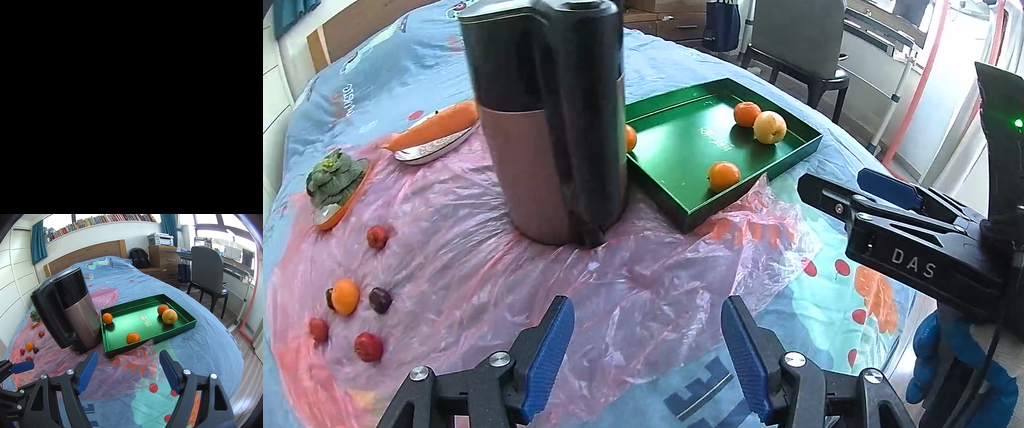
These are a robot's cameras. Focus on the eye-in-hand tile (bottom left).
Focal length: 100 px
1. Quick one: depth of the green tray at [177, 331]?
Around 27.7 centimetres.
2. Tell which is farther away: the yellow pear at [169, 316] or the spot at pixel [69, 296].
That's the yellow pear at [169, 316].
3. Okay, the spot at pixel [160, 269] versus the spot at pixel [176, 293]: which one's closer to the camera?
The spot at pixel [176, 293], I think.
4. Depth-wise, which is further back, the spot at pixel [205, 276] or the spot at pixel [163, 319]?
It's the spot at pixel [205, 276].
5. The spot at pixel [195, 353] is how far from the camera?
22.1 centimetres or so.
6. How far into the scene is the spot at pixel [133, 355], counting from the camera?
The spot at pixel [133, 355] sits about 23.9 centimetres away.
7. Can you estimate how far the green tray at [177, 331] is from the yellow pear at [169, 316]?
Around 5.6 centimetres.
